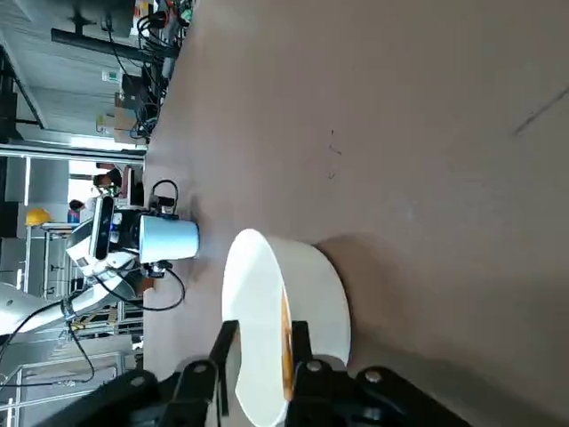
Q1. Estimate how far the spot at pixel (170,80) lies from the spot at pixel (205,229) in the physical scene.
[A] 0.131 m
[B] 0.359 m
[C] 0.217 m
[D] 0.594 m
A1. D

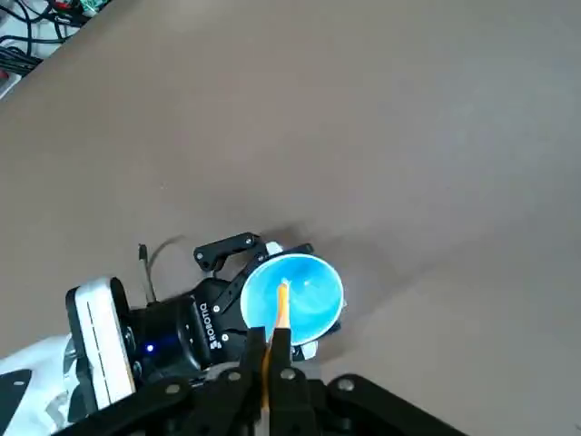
Q2. Estimate how far the spot at pixel (201,108) lies from the spot at pixel (167,304) in the physical scene.
[A] 0.414 m
[B] 0.221 m
A2. B

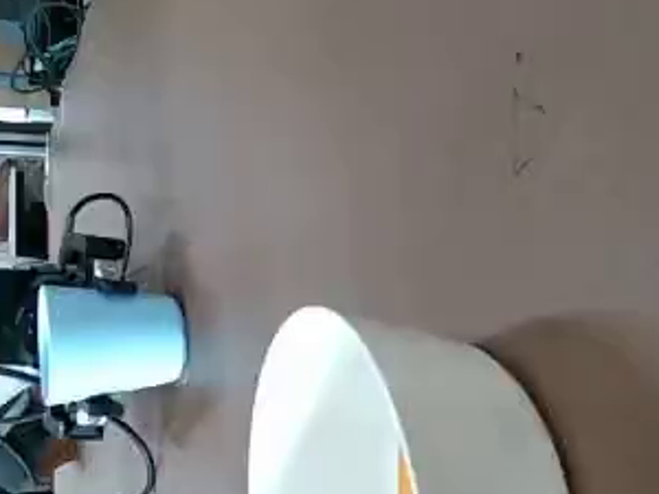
Q3. Estimate how far the spot at pixel (493,279) lies from the spot at pixel (12,12) in the physical scene.
[A] 2.213 m
[B] 1.342 m
A3. B

